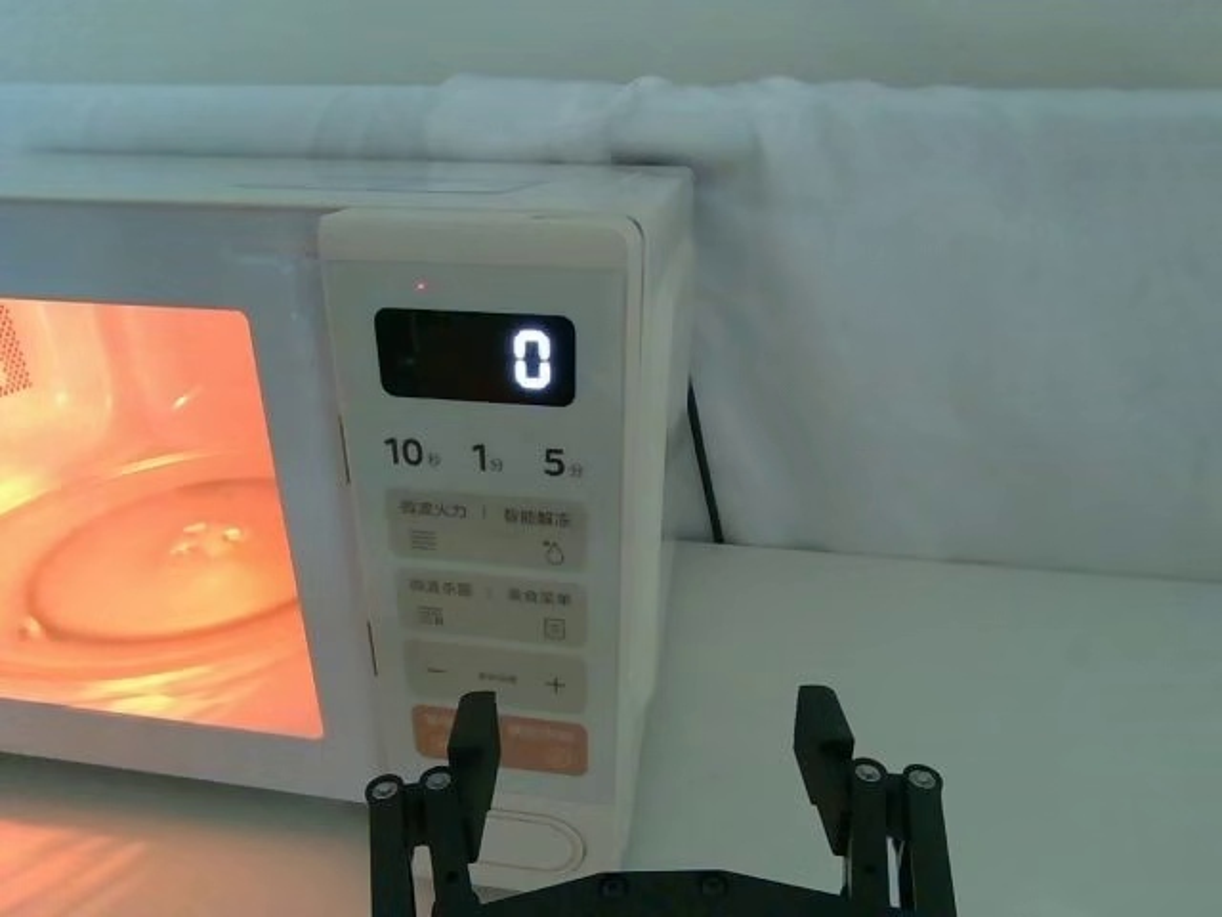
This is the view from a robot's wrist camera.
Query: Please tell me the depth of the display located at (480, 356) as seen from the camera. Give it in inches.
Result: 7.5in
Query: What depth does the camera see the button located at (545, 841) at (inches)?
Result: 10.2in
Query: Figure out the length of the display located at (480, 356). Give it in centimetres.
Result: 5.2cm
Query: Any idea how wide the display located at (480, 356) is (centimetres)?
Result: 2.3cm
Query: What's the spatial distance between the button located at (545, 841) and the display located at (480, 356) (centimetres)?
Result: 17.3cm
